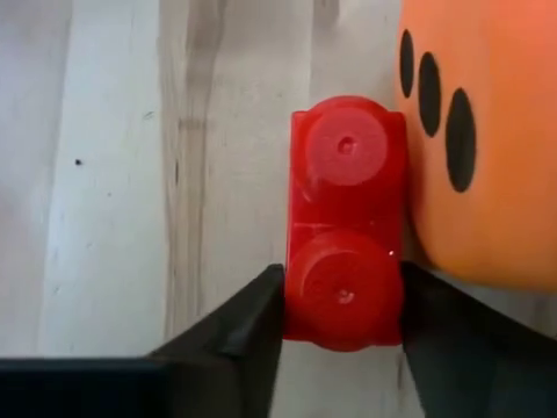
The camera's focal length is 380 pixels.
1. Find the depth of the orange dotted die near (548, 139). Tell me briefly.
Around 4.3 cm.
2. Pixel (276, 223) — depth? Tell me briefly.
Depth: 12.0 cm.
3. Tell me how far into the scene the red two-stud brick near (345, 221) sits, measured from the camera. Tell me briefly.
The camera is 8.9 cm from the red two-stud brick near (345, 221).
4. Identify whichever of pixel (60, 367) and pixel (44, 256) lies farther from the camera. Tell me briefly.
Looks like pixel (44, 256).
